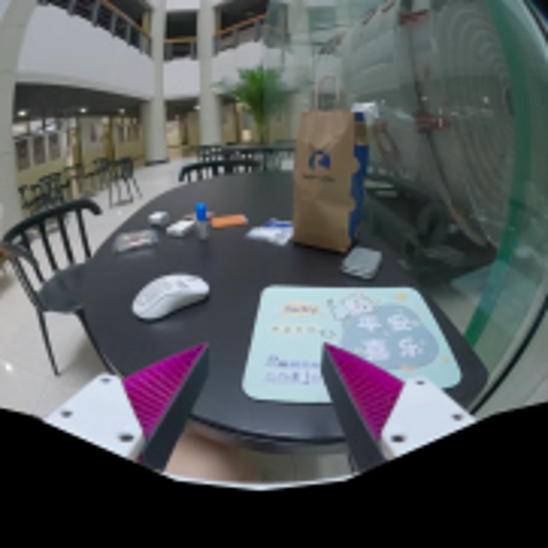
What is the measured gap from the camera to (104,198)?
455.6cm

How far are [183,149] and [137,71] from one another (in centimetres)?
291.7

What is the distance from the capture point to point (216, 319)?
363 mm

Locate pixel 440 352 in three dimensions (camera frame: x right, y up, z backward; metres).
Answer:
(0.218, -0.108, -0.285)

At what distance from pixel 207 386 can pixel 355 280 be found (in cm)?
30.5

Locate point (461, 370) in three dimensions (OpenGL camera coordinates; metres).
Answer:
(0.237, -0.128, -0.251)

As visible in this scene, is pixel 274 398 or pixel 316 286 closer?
pixel 274 398

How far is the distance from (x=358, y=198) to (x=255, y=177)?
980 mm

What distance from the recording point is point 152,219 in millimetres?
692

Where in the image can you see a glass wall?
(467, 95)

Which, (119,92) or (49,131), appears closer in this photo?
(49,131)

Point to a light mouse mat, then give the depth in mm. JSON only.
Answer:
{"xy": [346, 331], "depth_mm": 337}

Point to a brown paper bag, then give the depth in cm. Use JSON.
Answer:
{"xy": [325, 180], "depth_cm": 47.8}

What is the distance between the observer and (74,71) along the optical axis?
2.682m

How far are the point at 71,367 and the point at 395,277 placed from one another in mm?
1596

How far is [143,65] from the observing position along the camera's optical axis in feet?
15.601

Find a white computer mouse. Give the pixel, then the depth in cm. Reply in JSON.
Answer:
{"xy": [171, 295], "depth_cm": 36.4}

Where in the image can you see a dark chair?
[43,246]

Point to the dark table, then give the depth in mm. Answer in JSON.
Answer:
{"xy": [104, 322], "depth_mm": 339}

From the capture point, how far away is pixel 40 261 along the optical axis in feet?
7.344

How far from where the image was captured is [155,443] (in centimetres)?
7.6

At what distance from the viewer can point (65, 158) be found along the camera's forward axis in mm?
4206

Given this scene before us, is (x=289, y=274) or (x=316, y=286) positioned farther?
(x=289, y=274)
